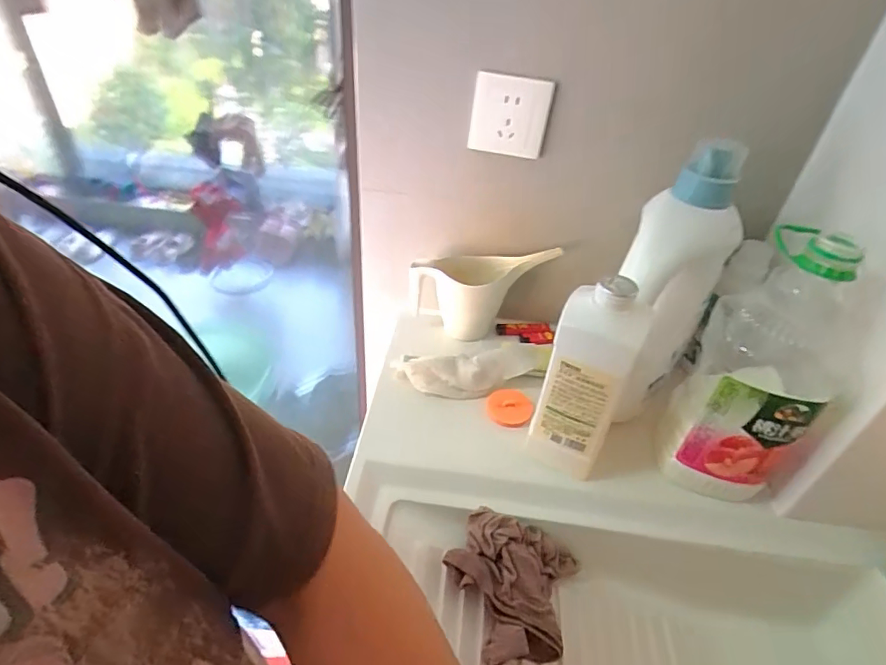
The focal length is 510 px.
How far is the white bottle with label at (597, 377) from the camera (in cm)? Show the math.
Edges: (624, 276), (546, 463)
Physical span ≈ 21.3 cm
Apparent span = √((624 - 546)² + (463 - 276)²) = 203 px
Depth = focal length × physical span / apparent span = 510 × 21.3 / 203 = 53.5 cm
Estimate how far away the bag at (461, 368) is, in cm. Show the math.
Edges: (397, 375), (549, 353)
Physical span ≈ 20.2 cm
Apparent span = √((549 - 397)² + (375 - 353)²) = 154 px
Depth = focal length × physical span / apparent span = 510 × 20.2 / 154 = 66.9 cm
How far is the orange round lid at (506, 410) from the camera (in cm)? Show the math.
Edges: (485, 407), (534, 407)
Physical span ≈ 6.1 cm
Apparent span = 534 - 485 = 49 px
Depth = focal length × physical span / apparent span = 510 × 6.1 / 49 = 63.5 cm
